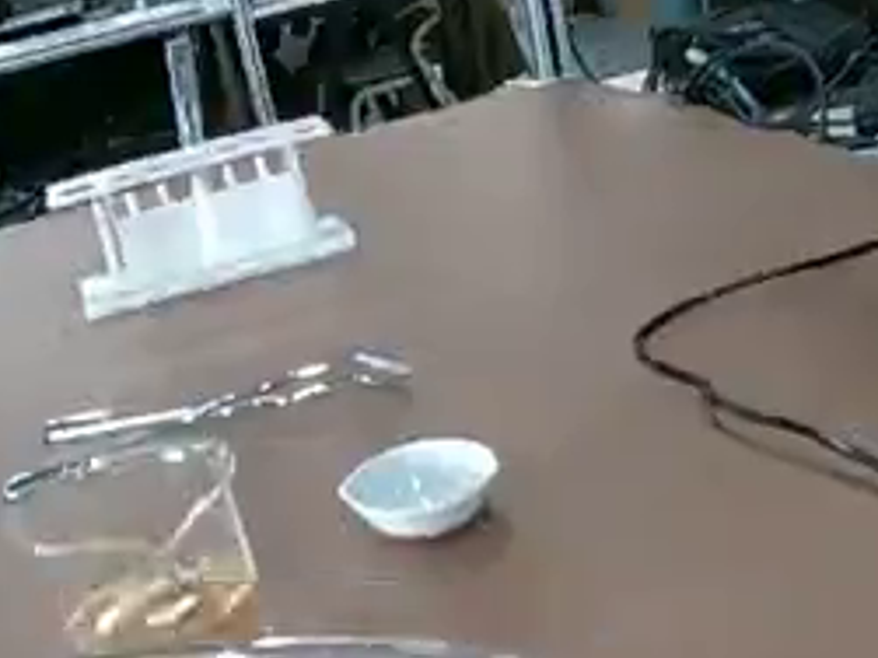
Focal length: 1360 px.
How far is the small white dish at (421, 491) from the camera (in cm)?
58.3
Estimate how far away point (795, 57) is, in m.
1.177
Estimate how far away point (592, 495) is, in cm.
58.8
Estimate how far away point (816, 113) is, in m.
1.122
